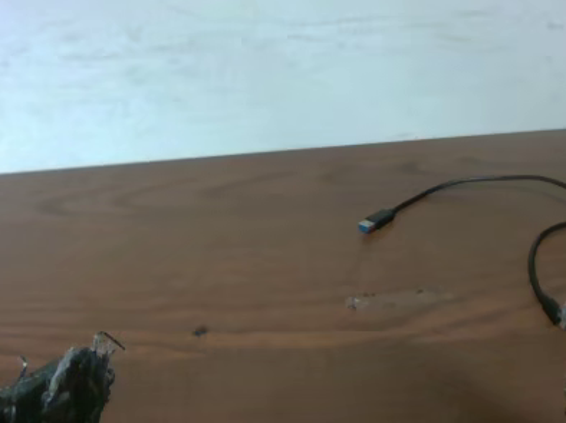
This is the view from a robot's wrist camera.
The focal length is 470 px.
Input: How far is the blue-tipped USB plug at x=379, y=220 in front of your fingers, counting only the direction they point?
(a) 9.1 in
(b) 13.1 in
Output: (b)
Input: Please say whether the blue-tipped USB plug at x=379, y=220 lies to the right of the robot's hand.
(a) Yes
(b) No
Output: (a)
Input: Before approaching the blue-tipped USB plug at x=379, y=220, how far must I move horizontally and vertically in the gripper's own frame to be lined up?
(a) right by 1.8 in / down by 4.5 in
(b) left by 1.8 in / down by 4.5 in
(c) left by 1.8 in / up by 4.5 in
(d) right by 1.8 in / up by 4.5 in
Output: (a)
